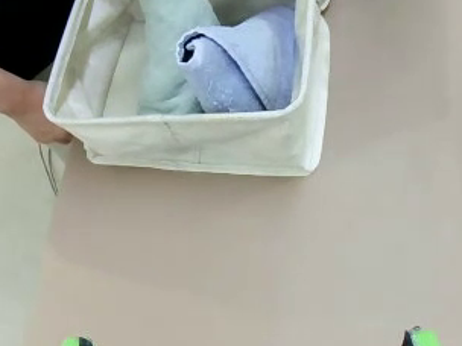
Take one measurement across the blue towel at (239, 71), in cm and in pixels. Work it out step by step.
Actual size ≈ 8.3 cm
Edge pixels: (235, 27), (243, 112)
Size in pixels = √((243 − 235)² + (112 − 27)²) = 85 px
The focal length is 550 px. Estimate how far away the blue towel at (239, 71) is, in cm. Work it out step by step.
Depth = focal length × actual size ÷ size in pixels = 550 × 8.3 ÷ 85 = 53.7 cm
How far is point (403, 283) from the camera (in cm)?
55.5
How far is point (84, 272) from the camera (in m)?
0.616
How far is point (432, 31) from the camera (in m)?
0.643
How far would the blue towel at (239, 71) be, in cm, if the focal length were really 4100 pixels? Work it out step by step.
Depth = focal length × actual size ÷ size in pixels = 4100 × 8.3 ÷ 85 = 400.4 cm
